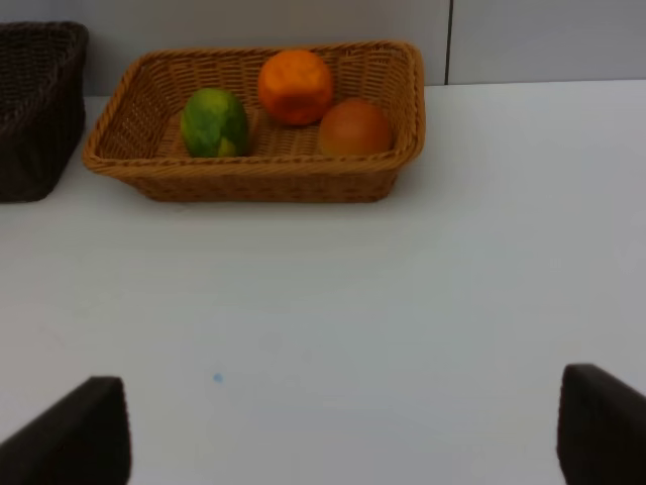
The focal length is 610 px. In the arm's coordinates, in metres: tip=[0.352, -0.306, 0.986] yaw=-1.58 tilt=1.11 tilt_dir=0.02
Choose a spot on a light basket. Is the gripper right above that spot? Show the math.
Light basket: at (252, 177)
Spot straight below the gripper: below the image
Offset right in the image ≈ -0.074 m
Offset up in the image ≈ 0.312 m
Image right, in the arm's axes = (cos(yaw), sin(yaw)) = (cos(-1.58), sin(-1.58)) = (-0.009, -1.000)
Image up, in the arm's axes = (-sin(yaw), cos(yaw)) = (1.000, -0.009)
Move = offset right · image right + offset up · image up = -0.074 · (-0.009, -1.000) + 0.312 · (1.000, -0.009) = (0.313, 0.071) m
Goal = tip + move = (0.352, -0.306) + (0.313, 0.071) = (0.665, -0.235) m
Length of the move = √(0.313² + 0.071²) = 0.321 m
Lined up (within 0.02 m)? 0.321 ≥ 0.02, so no
